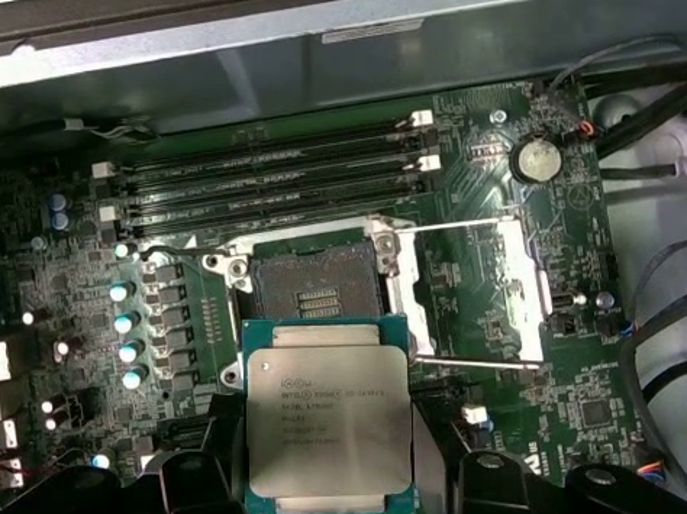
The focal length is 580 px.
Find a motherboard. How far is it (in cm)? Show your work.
Location: (448, 212)
Edges: (33, 345), (617, 272)
Span in the image = sqrt((617 - 33)**2 + (345 - 272)**2) = 589 px
Real span ~ 28.0 cm
Distance = focal length * real span / span in the image = 580 * 28.0 / 589 = 27.6 cm
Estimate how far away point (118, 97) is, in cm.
21.1
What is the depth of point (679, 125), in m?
0.292
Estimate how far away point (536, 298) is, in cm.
22.0
